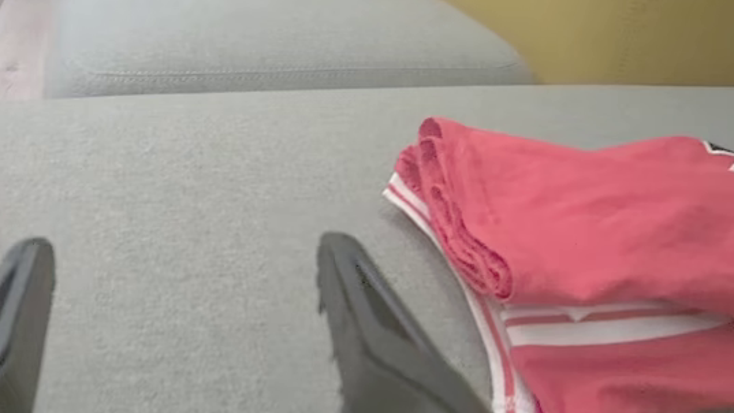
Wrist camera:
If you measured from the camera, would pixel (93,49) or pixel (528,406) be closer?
pixel (528,406)
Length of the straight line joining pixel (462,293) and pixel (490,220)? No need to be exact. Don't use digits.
four centimetres
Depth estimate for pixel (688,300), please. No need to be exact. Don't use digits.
thirty centimetres
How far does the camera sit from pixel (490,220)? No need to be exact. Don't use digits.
thirty-three centimetres
